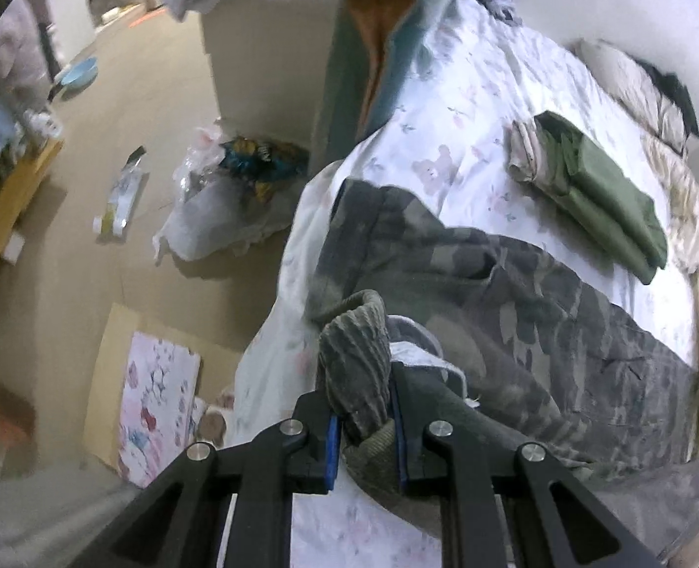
<question>Tell me the distance from the viewpoint to pixel column 417, row 211.
a: 15in
b: 7in
c: 10in
d: 22in</question>
<answer>c</answer>
<question>Need depth of pixel column 147, row 281 from the camera.
a: 27in
b: 38in</question>
<answer>a</answer>
<question>What is the direct line distance between pixel column 297, row 367 and pixel column 212, row 438?
a: 21in
b: 12in</question>
<answer>b</answer>
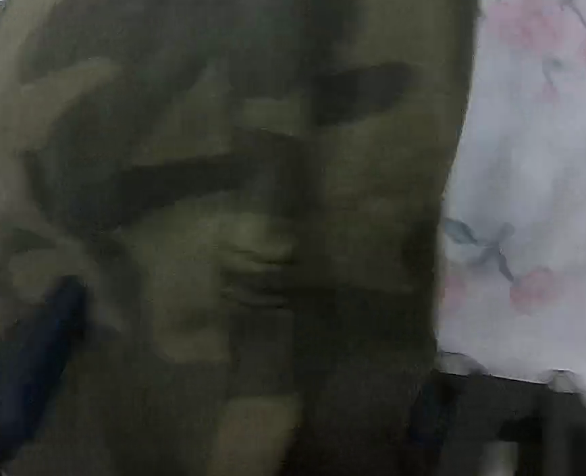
<question>Tell me the distance from the viewpoint to pixel column 474, row 156.
a: 3in
b: 4in
c: 6in
d: 9in</question>
<answer>b</answer>
<question>Need depth of pixel column 449, row 293 from the camera.
a: 4in
b: 15in
c: 8in
d: 27in</question>
<answer>a</answer>
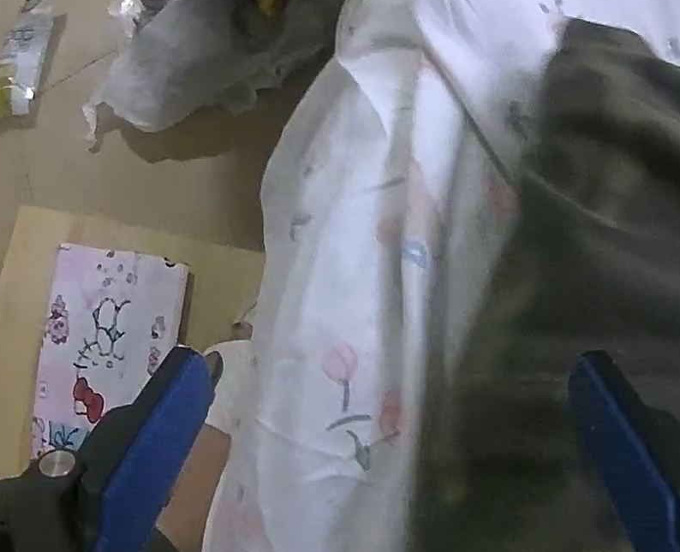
<question>Tell me the distance from the viewpoint to pixel column 360, row 43.
a: 28in
b: 16in
c: 9in
d: 49in</question>
<answer>c</answer>
<question>Need depth of pixel column 112, row 488 from the camera.
a: 2in
b: 3in
c: 9in
d: 5in</question>
<answer>b</answer>
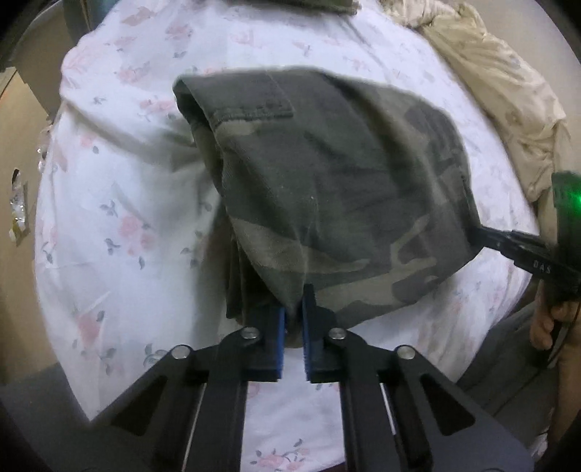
<question>Tell me the distance from the viewpoint to pixel column 281, row 198.
a: 8in
b: 4in</question>
<answer>b</answer>
<question>Need depth of pixel column 409, row 245 from the camera.
a: 11in
b: 6in</question>
<answer>b</answer>
